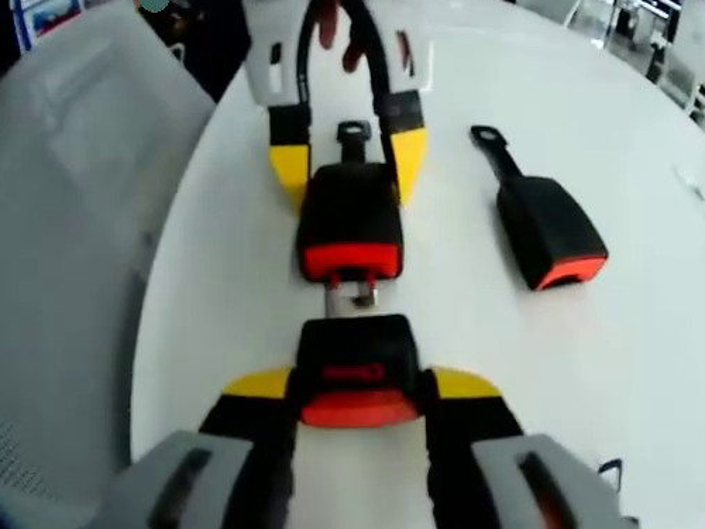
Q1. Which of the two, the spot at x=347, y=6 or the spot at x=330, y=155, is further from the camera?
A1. the spot at x=330, y=155

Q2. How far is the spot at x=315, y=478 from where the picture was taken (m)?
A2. 0.106 meters

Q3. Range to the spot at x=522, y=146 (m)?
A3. 0.214 meters

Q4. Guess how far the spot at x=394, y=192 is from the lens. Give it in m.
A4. 0.160 meters

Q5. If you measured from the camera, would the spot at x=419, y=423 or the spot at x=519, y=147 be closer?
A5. the spot at x=419, y=423

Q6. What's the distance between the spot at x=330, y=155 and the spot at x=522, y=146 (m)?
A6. 0.167 meters

